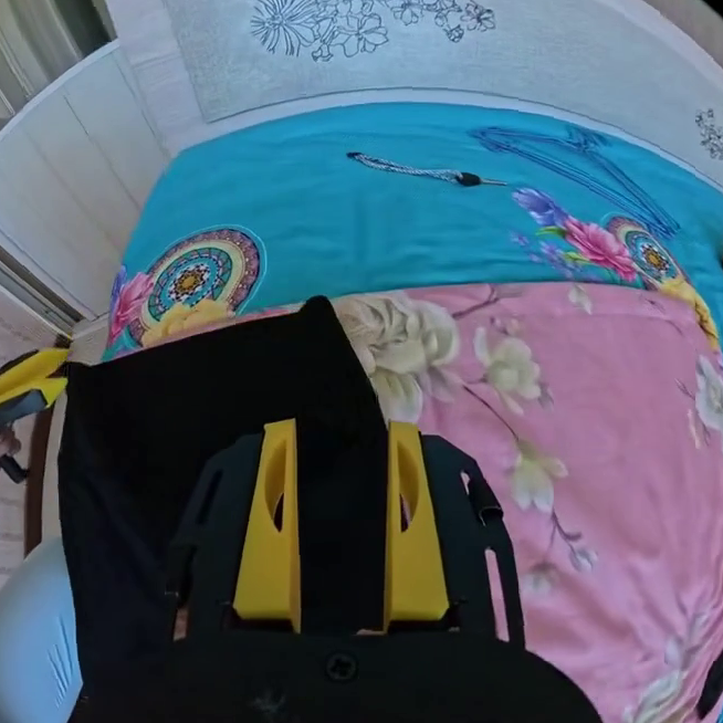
<question>Give me the range from the camera to pixel (521, 535). Answer in a sentence.</question>
<answer>I'd say 199 millimeters.</answer>
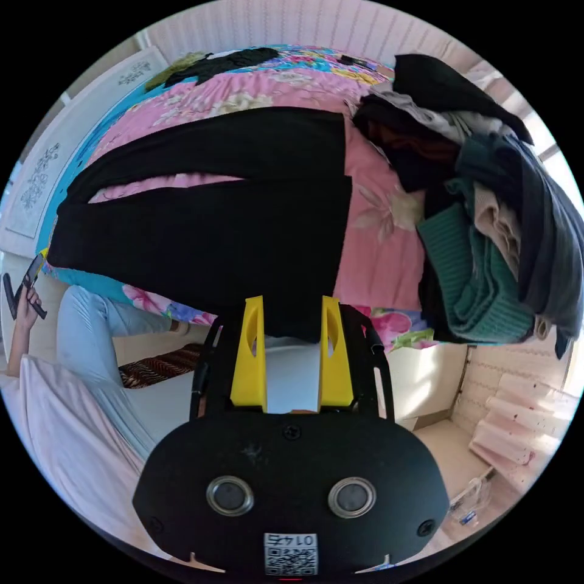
<question>Give me the range from the camera to pixel (274, 183). Answer in a sentence.</question>
<answer>I'd say 215 millimeters.</answer>
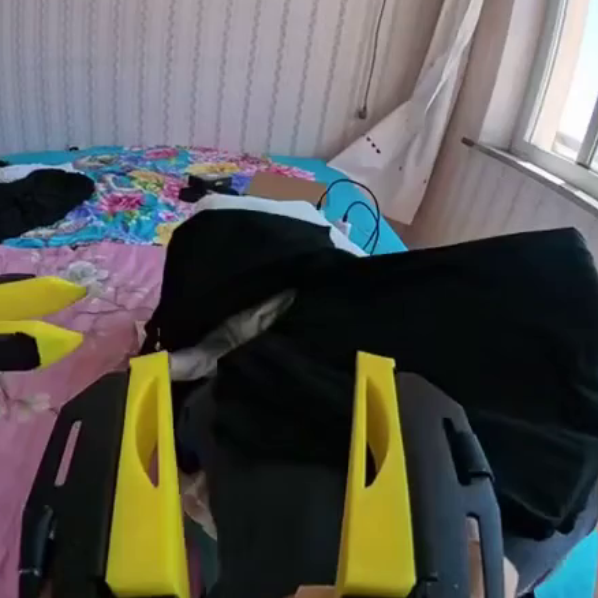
<question>Give me the range from the camera to pixel (92, 167). Answer in a sentence.</question>
<answer>I'd say 1464 millimeters.</answer>
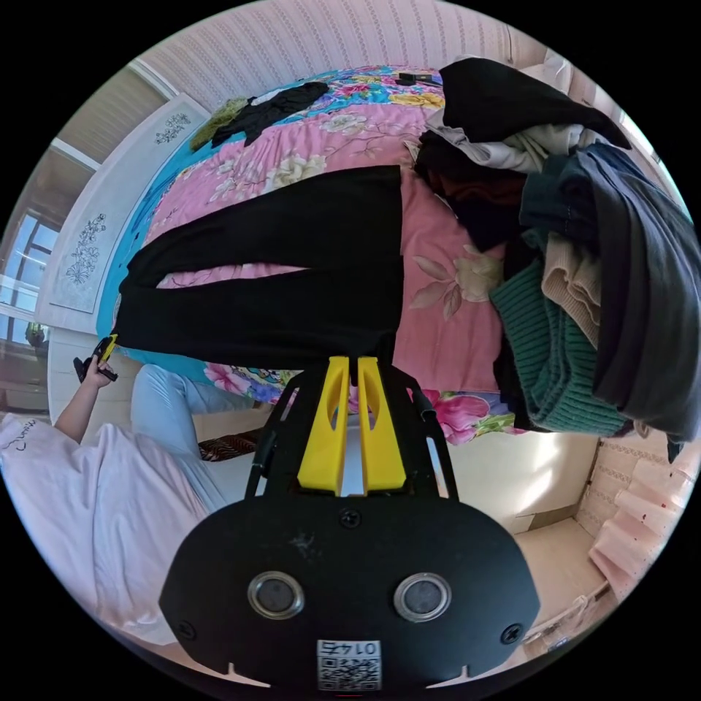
<question>Give me the range from the camera to pixel (220, 364). Answer in a sentence.</question>
<answer>I'd say 366 millimeters.</answer>
